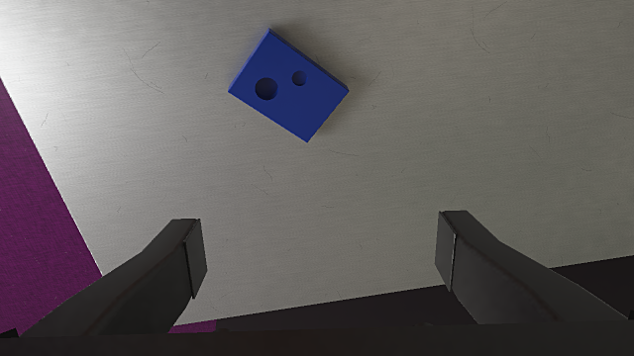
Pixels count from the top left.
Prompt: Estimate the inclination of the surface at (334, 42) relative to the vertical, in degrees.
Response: 90°

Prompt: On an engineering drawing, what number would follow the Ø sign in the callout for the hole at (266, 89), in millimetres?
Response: 15 mm

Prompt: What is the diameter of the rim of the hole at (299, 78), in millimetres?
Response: 10 mm

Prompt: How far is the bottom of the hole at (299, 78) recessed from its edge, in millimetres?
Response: 3 mm

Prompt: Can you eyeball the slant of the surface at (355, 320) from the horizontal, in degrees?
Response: 90°

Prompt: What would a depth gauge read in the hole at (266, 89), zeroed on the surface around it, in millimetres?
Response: 8 mm

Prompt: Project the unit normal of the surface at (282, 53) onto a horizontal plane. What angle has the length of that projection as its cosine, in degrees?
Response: 90°

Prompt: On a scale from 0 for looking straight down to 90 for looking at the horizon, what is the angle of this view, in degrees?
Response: 32°

